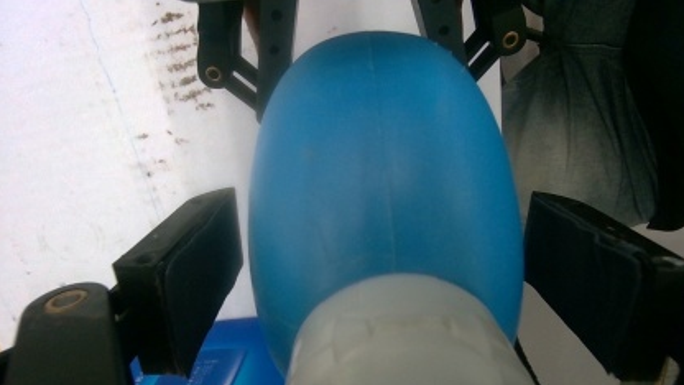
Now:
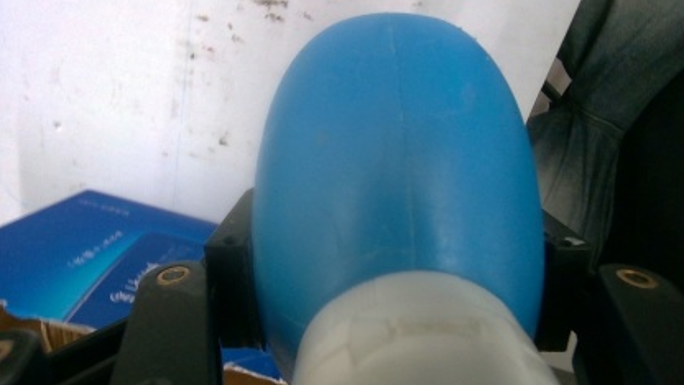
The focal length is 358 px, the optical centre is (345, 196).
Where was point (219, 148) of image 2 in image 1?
hidden
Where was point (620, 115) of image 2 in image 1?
[609, 32]
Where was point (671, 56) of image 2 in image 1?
out of view
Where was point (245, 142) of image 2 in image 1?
hidden
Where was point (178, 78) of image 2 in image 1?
[145, 199]
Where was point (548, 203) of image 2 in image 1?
[573, 153]
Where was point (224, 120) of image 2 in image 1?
hidden
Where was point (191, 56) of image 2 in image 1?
[148, 175]
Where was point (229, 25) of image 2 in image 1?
[168, 132]
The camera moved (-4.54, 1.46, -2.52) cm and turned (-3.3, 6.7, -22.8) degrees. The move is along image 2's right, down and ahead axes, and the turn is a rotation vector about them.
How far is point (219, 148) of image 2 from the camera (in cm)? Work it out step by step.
Match in image 1: hidden, so can't triangulate
Depth by eye ≈ 33.0 cm
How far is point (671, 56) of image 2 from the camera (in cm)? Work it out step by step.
Match in image 1: out of view, so can't triangulate
Depth by eye ≈ 38.0 cm
